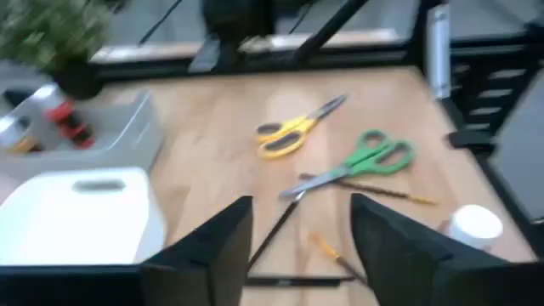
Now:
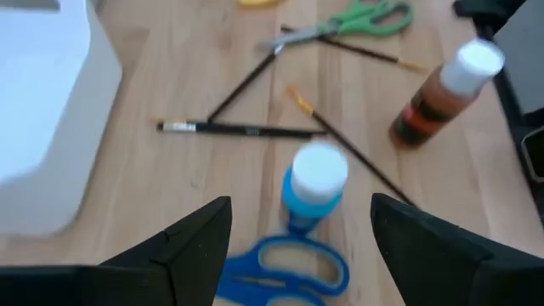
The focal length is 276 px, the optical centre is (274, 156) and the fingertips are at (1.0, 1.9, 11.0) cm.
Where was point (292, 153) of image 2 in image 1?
[323, 303]
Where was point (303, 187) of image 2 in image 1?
out of view
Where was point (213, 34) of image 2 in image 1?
[242, 187]
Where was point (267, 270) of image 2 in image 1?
out of view
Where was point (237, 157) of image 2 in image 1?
out of view
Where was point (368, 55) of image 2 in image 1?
[380, 194]
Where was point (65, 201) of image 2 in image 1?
out of view
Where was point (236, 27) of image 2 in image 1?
[261, 179]
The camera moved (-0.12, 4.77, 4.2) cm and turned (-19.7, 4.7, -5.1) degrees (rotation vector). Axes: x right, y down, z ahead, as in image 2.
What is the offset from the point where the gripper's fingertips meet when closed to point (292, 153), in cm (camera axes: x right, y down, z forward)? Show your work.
In image 1: (323, 303)
Lens distortion: small
With the camera's turn undone = (323, 303) rotated by (19.7, -4.7, 5.1) degrees = (288, 198)
Parallax in y = 198 - 153 = 45 px
Pixels from centre = 198 - 156 = 42 px
Depth = (focal length * move down - pixels from centre * move ahead) / parallax = (276 * 4.77 - 42 * 4.2) / 45 = (1316.52 - 176.4) / 45 = 1140.12 / 45 = 25.3 cm
Right of the camera = (x - centre x) * depth / focal length = (292 - 274) * 25.3 / 276 = 1.7 cm
Down from the camera = (y - centre y) * depth / focal length = (153 - 156) * 25.3 / 276 = -0.3 cm
Offset = (right, down, depth) - fingertips = (1.7, -0.3, 25.3) - (1.0, 1.9, 11.0) = (0.7, -2.2, 14.3) cm
Between the fingers? no
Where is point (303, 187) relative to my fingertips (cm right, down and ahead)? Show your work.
In image 1: out of view, so can't triangulate
Estimated depth ≈ 13.3 cm
Right of the camera = (x - centre x) * depth / focal length = (303 - 274) * 13.3 / 276 = 1.4 cm
Down from the camera = (y - centre y) * depth / focal length = (187 - 156) * 13.3 / 276 = 1.5 cm
Offset = (right, down, depth) - fingertips = (1.4, 1.5, 13.3) - (1.0, 1.9, 11.0) = (0.4, -0.4, 2.3) cm
Between the fingers? no
